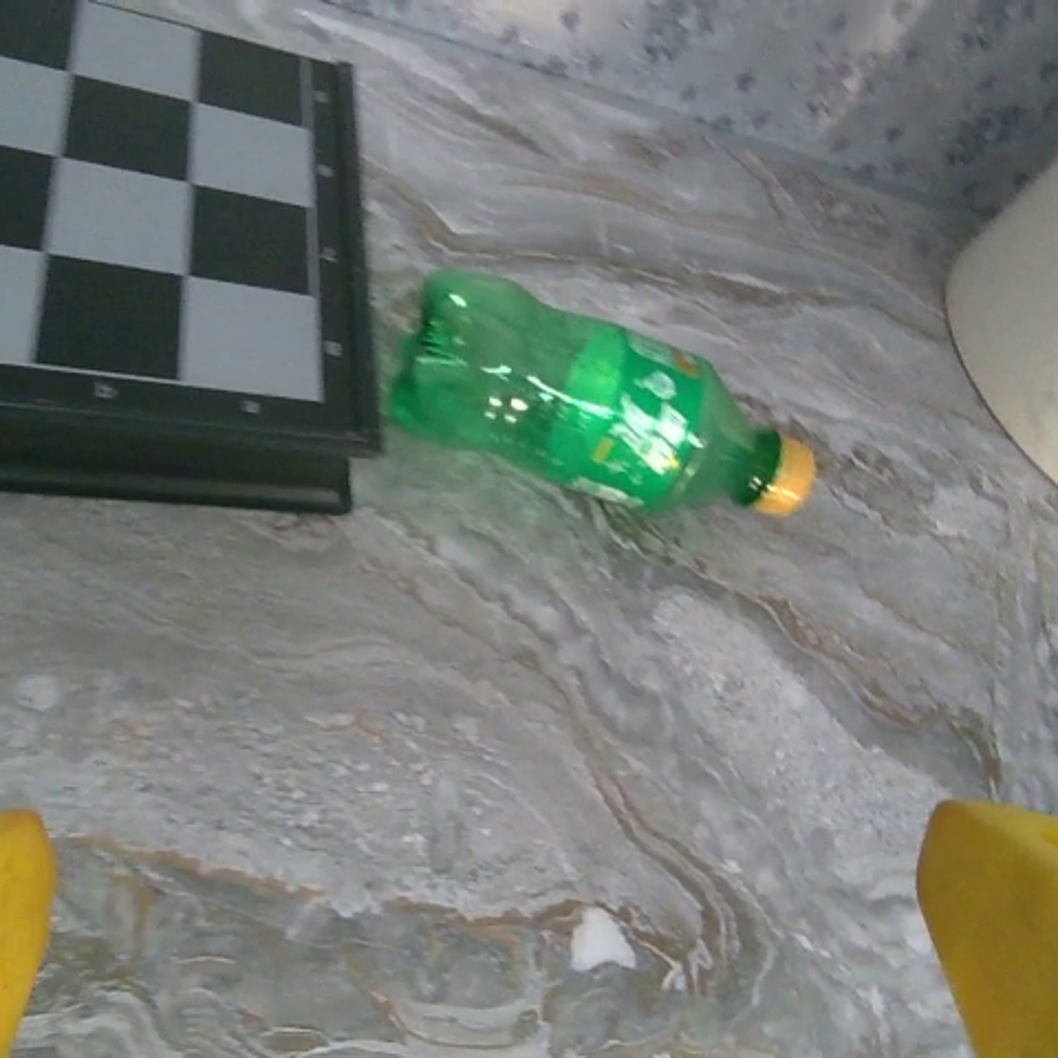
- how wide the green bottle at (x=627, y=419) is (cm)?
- Somewhere near 5.7 centimeters.
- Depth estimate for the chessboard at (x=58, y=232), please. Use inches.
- 10.0 inches, roughly.
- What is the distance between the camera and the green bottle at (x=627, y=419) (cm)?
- Looks like 28.7 centimeters.
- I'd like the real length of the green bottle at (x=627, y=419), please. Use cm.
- I make the green bottle at (x=627, y=419) about 16.0 centimeters.
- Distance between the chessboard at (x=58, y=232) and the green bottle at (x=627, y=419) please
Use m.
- They're about 0.185 meters apart.
